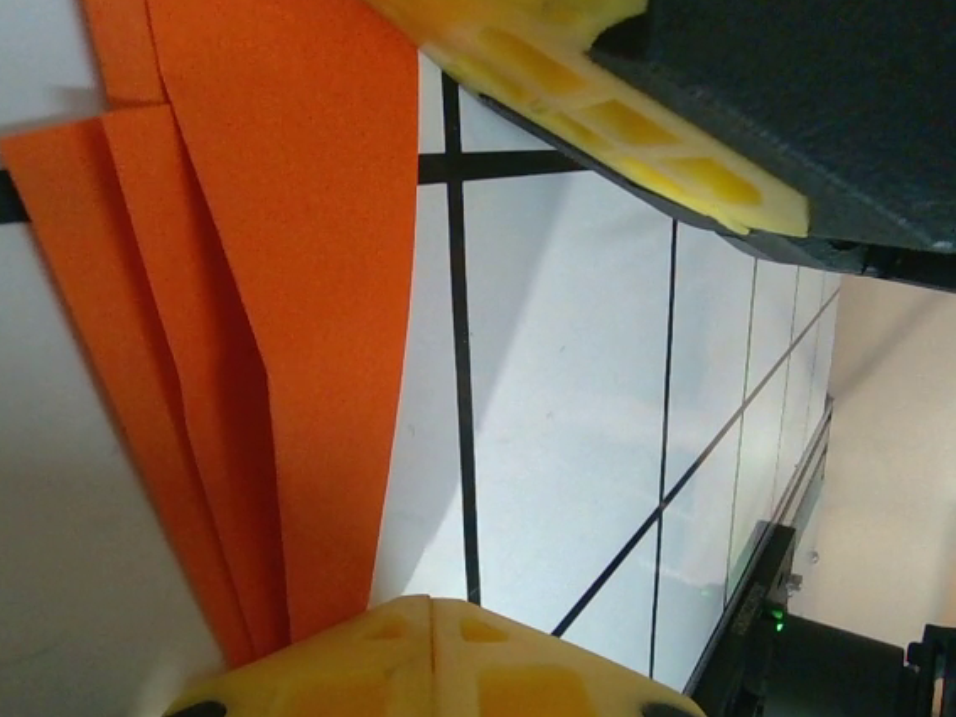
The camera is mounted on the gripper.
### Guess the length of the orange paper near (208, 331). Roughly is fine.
About 57 mm.

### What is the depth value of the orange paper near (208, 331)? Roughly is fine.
About 66 mm.

